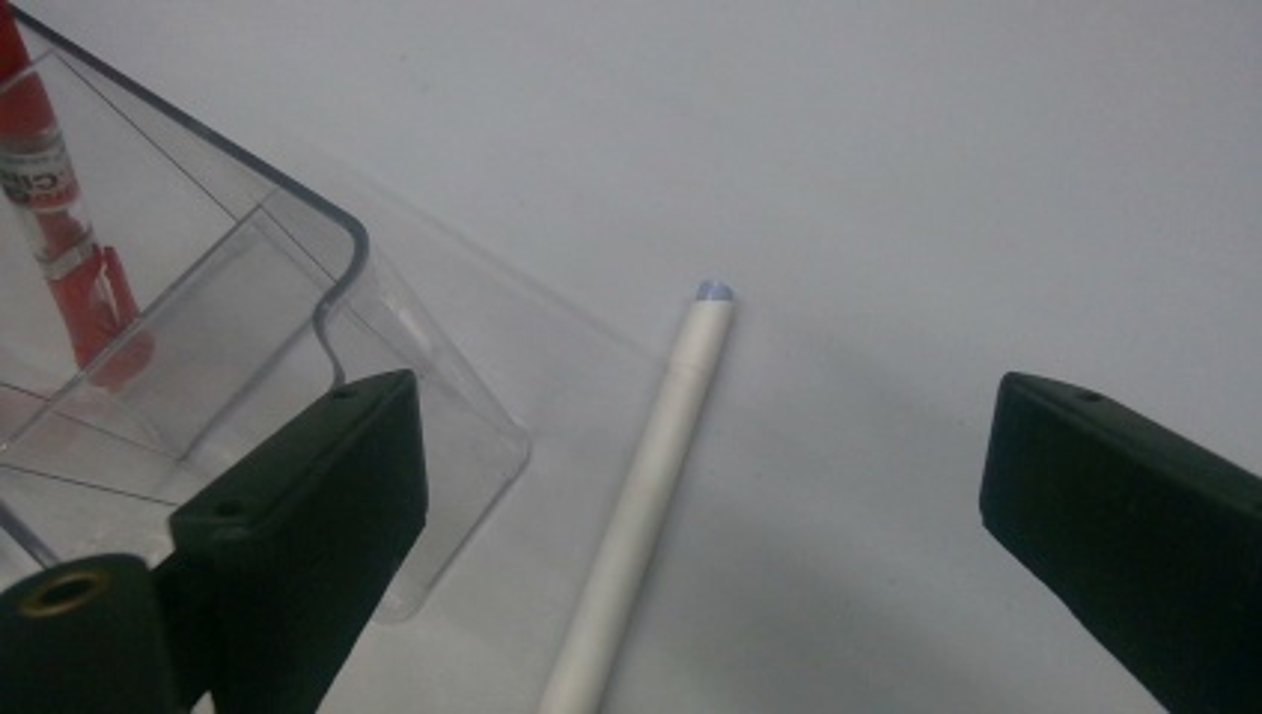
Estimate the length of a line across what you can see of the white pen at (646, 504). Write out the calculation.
Physical span ≈ 1.3 cm
Opposite edges: (620, 495), (665, 511)
Span in the image = √((665 - 620)² + (511 - 495)²) = 48 px
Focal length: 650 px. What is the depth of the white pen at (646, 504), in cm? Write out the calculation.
Distance from the camera = focal length · physical span / span in the image = 650 · 1.3 / 48 = 17.6 cm
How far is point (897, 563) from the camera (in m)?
0.17
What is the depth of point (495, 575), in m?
0.17
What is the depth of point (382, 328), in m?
0.20
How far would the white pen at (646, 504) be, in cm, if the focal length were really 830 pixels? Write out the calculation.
Distance from the camera = focal length · physical span / span in the image = 830 · 1.3 / 48 = 22.5 cm
